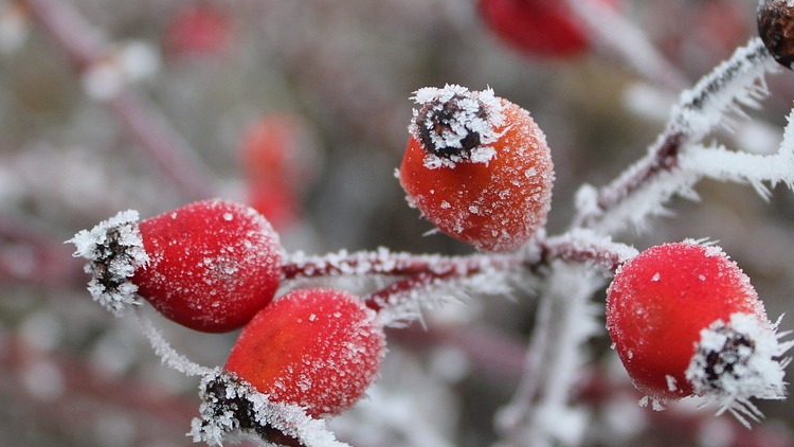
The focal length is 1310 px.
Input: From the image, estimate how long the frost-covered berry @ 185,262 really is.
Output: 1.6 cm
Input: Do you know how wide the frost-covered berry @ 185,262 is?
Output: 0.9 cm
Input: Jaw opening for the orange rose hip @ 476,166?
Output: 1.1 cm
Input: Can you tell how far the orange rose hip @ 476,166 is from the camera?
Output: 9.8 cm
